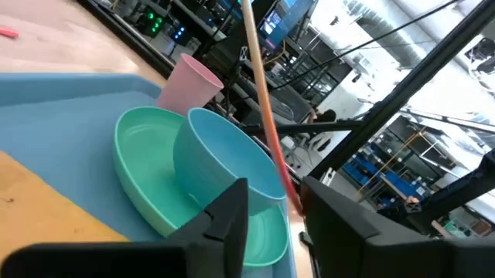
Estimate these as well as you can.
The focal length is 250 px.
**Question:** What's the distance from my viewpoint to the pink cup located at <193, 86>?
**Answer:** 379 millimetres.

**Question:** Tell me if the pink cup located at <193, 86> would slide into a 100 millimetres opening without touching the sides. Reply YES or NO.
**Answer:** YES.

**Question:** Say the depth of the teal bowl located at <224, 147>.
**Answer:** 363 millimetres.

